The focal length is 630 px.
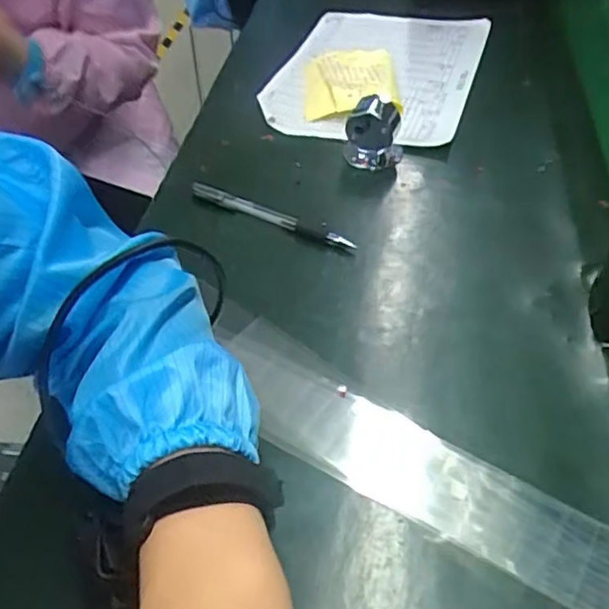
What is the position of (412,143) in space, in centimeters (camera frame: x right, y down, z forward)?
(10.3, -15.3, 59.7)

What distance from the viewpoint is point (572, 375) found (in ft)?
1.290

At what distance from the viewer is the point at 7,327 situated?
32.2 cm

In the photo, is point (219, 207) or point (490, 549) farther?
point (219, 207)

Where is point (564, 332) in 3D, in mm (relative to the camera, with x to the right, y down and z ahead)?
(173, 18, 417)

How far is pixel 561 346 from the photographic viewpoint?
16.08 inches

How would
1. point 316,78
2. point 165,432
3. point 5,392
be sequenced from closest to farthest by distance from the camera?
point 165,432, point 316,78, point 5,392

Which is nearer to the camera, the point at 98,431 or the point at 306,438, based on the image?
the point at 98,431

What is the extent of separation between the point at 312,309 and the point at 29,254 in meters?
0.198

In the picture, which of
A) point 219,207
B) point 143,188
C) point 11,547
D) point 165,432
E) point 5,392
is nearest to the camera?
point 165,432

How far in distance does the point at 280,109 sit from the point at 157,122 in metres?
0.483

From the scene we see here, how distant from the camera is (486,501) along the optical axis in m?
0.340

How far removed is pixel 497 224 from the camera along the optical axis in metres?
0.499

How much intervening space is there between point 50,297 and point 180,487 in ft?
0.418

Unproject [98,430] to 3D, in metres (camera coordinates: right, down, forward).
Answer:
(-0.093, 0.057, 0.284)

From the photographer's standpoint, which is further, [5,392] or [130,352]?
[5,392]

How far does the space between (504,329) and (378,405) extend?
10.9cm

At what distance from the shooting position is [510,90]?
67.6 centimetres

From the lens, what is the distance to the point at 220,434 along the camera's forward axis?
0.279 metres

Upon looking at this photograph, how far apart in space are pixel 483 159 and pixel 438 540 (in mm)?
371

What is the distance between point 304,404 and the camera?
0.390 meters

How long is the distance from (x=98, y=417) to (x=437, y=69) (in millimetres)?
601

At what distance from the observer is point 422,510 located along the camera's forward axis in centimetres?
33.9
